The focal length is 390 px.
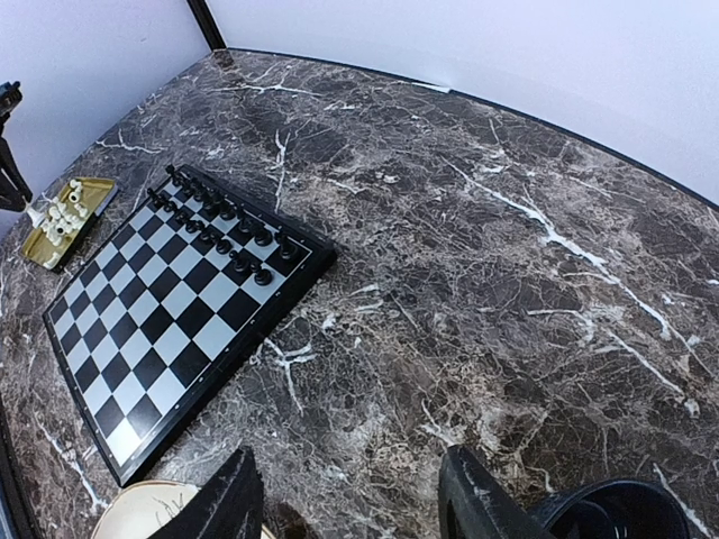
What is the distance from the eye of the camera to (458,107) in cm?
42.7

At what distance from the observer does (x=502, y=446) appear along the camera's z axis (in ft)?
0.747

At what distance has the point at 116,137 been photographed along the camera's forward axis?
64.2 centimetres

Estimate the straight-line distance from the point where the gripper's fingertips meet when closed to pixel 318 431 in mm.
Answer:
184

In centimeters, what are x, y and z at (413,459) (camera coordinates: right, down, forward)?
(4.4, 12.8, 23.8)

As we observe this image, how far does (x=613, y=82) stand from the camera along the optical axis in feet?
1.001

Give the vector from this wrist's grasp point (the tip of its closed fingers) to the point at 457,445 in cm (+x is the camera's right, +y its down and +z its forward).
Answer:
(7.3, 6.6, 14.3)

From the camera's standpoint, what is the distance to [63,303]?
1.267 feet

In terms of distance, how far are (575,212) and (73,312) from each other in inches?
21.48

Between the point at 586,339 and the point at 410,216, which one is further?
the point at 410,216

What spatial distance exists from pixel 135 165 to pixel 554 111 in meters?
0.614

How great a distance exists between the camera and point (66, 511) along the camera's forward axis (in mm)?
255

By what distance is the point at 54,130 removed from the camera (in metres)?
0.614

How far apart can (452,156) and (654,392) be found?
295mm

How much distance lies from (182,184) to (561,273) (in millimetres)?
424

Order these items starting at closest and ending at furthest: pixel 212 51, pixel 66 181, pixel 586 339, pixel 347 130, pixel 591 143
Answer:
1. pixel 586 339
2. pixel 591 143
3. pixel 347 130
4. pixel 66 181
5. pixel 212 51

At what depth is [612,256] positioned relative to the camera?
0.916 feet

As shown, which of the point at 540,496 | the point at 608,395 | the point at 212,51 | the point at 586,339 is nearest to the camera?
the point at 540,496

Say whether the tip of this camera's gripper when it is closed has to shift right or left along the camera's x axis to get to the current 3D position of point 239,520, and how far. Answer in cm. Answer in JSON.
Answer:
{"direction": "left", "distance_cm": 2.7}

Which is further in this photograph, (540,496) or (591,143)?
(591,143)

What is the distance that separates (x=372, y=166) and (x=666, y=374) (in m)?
0.342

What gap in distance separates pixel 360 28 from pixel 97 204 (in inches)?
19.23

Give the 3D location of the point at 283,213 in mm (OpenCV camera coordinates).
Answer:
(-68, -59, 394)

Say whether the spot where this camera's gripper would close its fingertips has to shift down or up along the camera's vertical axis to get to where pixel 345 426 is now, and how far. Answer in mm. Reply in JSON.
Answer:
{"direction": "down", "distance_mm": 60}

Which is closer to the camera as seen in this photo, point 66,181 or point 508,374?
point 508,374

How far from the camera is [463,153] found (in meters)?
0.384

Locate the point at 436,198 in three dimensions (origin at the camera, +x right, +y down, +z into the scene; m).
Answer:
(0.083, -0.069, 0.358)
